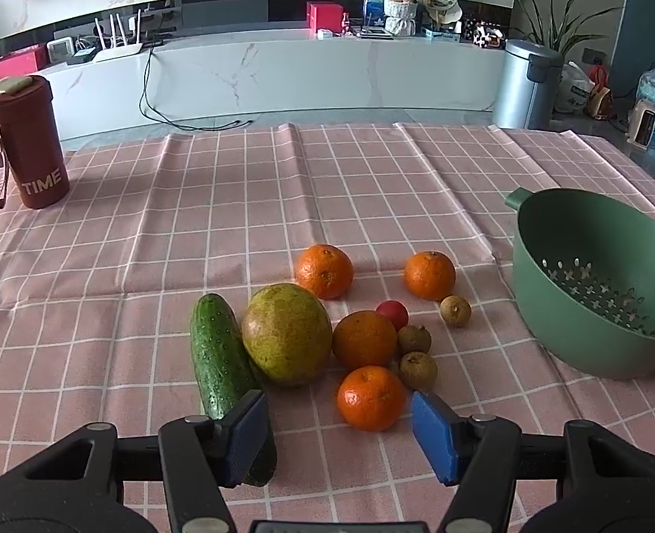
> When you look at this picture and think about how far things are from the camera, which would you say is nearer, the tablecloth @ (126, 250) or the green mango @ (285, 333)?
the green mango
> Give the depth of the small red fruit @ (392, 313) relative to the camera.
0.336 m
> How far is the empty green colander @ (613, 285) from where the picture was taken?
0.392 m
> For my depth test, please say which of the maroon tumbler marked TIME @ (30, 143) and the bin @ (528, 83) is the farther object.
the bin
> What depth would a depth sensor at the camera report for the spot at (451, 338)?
0.346 m
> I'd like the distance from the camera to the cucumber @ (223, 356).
0.281 m
